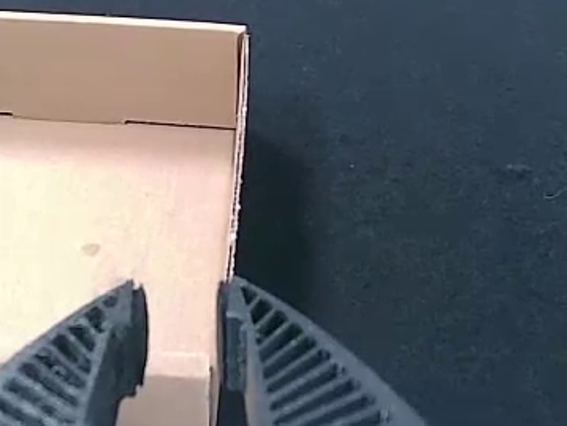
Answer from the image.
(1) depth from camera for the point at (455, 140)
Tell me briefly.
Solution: Maybe 31.1 cm.
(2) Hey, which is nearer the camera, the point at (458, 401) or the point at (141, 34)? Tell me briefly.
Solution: The point at (458, 401), it seems.
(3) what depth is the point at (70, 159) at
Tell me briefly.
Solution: Around 29.8 cm.
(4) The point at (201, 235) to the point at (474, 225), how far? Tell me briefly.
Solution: approx 10.3 cm
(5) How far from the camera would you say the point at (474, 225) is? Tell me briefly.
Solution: The depth is 28.1 cm.
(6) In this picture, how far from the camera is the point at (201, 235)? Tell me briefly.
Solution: The point at (201, 235) sits about 27.5 cm away.
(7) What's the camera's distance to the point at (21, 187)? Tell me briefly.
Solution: Looks like 28.6 cm.
